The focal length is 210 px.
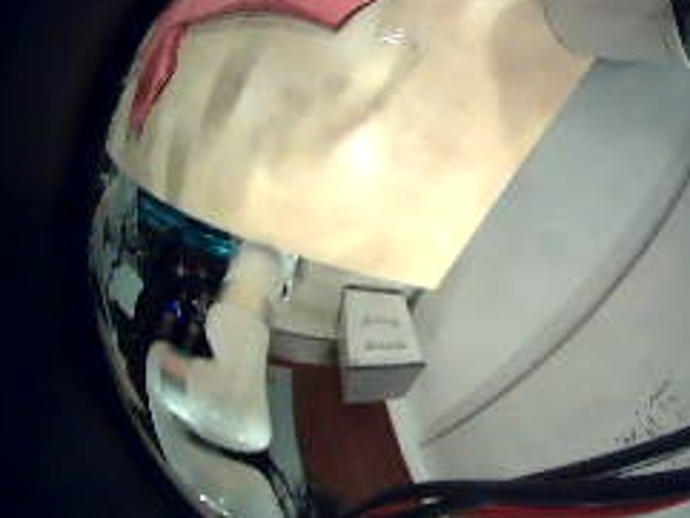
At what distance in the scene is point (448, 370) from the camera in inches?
37.76

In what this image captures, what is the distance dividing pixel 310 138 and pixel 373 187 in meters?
0.112

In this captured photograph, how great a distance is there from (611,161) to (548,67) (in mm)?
522

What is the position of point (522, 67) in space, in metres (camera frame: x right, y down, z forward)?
(0.210, -0.292, 0.165)

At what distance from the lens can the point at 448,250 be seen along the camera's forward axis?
0.378 meters

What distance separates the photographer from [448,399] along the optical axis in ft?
3.042

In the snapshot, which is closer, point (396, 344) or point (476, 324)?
point (476, 324)

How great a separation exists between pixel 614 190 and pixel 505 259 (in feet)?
1.668

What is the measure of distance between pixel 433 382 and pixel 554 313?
0.811 m

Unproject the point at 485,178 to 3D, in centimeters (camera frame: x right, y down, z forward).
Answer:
(21.6, -13.5, 28.5)

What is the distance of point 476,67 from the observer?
0.188m

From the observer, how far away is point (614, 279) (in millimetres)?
261

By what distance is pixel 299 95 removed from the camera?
0.830 feet

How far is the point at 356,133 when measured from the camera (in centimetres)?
27.4

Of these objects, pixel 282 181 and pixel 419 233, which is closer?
pixel 282 181

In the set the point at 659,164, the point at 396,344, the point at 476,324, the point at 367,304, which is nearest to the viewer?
the point at 659,164

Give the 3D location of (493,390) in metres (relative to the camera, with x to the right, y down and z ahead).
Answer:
(0.514, 0.569, 0.660)

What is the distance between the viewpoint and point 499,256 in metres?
0.733

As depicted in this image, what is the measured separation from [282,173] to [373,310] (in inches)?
43.54

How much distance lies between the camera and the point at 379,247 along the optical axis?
38.1 centimetres

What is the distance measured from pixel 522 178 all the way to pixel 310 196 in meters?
0.862

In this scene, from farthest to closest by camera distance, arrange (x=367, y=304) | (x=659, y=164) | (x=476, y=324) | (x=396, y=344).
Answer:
(x=367, y=304), (x=396, y=344), (x=476, y=324), (x=659, y=164)

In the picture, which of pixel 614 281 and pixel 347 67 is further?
pixel 614 281
